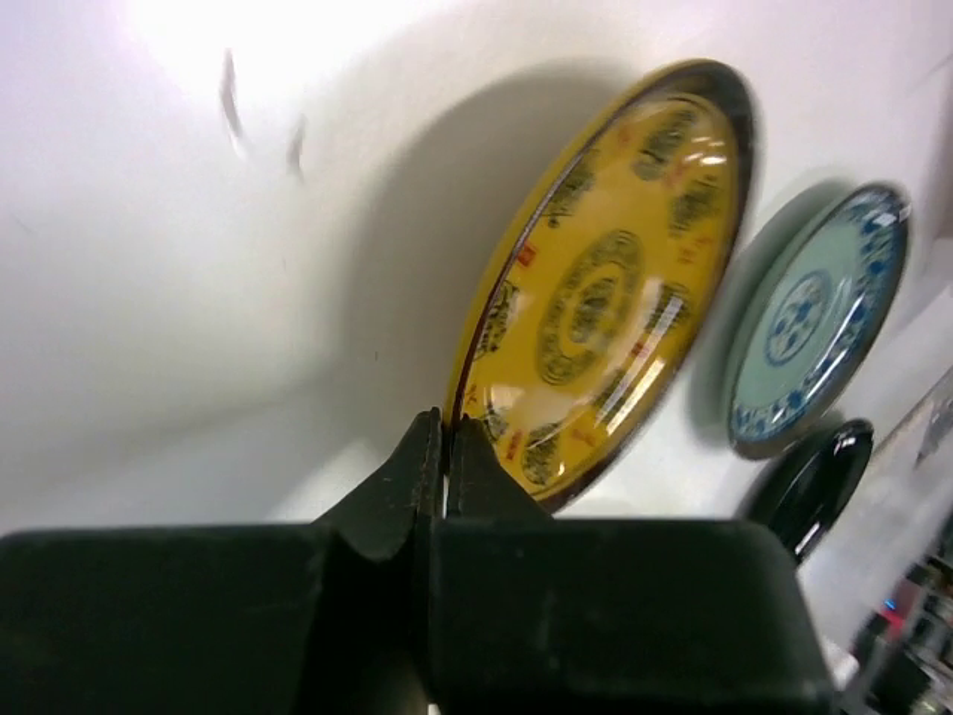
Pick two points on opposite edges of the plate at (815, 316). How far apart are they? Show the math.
True size ≈ 14.8 cm
Opposite edges: (743, 454), (884, 185)
Apparent size = √((884 − 743)² + (454 − 185)²) = 304 px
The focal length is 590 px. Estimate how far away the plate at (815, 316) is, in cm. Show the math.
Distance from the camera = focal length × true size ÷ apparent size = 590 × 14.8 ÷ 304 = 28.7 cm
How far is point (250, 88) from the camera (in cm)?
11.6
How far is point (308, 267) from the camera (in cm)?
14.0
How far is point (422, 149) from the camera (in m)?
0.144
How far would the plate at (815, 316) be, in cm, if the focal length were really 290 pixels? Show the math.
Distance from the camera = focal length × true size ÷ apparent size = 290 × 14.8 ÷ 304 = 14.1 cm
